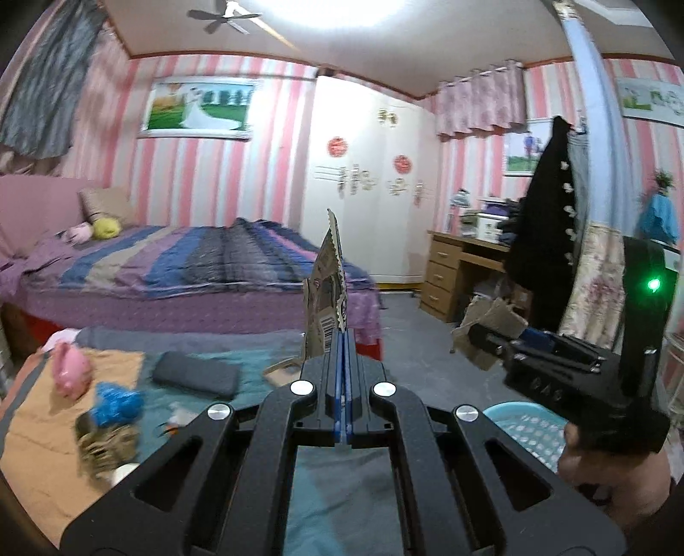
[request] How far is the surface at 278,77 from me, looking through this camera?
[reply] Depth: 2.39 meters.
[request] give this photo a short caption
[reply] gripper in a pink striped bedroom
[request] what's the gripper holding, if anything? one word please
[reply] cardboard
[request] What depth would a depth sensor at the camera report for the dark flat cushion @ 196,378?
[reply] Roughly 0.36 meters from the viewpoint.
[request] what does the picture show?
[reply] a black gripper in the foreground of a bedroom with striped walls, a bed, a white wardrobe, a wooden desk and assorted items spread out on a cloth, with a hand holding another black device on the right.
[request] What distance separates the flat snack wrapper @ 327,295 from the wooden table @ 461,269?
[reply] That's roughly 2.13 meters.
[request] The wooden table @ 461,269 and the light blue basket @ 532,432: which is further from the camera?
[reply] The wooden table lies farther out.
